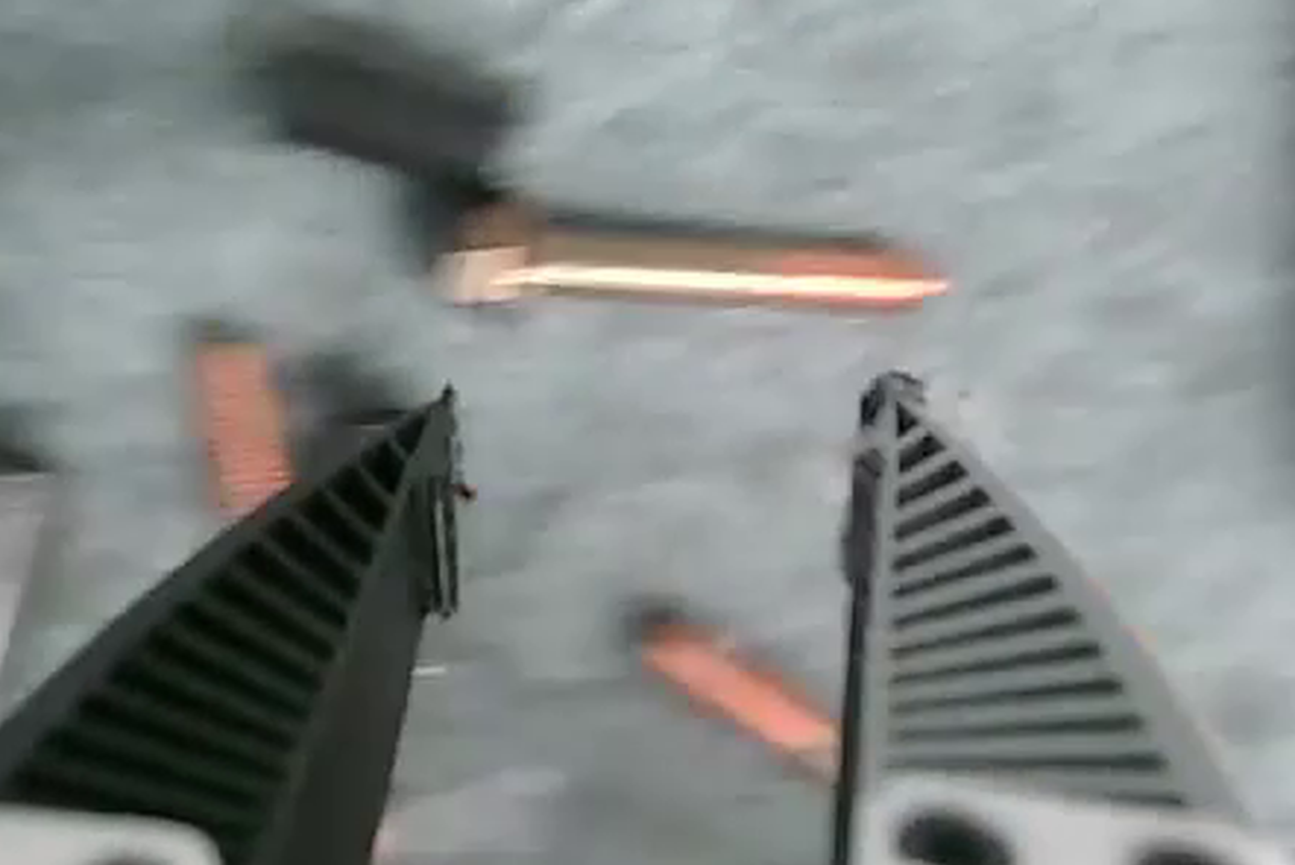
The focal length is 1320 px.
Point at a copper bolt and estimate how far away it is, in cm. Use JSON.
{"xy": [511, 250], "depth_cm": 18.4}
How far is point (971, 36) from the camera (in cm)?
21.0
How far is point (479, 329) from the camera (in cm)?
19.2
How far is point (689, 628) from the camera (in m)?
0.19
